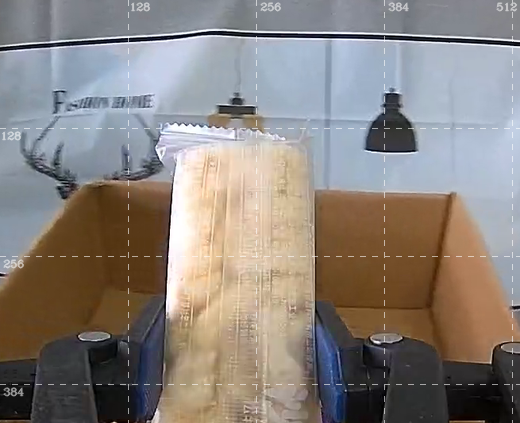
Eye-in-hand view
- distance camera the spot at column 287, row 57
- about 631 millimetres
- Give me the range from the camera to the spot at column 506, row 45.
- about 608 millimetres
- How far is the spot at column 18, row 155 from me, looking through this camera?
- about 648 millimetres
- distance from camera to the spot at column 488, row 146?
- about 618 millimetres
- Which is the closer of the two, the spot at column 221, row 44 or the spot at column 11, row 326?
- the spot at column 11, row 326
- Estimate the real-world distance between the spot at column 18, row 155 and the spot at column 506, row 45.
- about 573 millimetres
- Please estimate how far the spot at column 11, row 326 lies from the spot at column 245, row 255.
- about 247 millimetres
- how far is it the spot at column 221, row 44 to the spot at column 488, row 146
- about 316 millimetres
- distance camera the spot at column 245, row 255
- about 142 millimetres
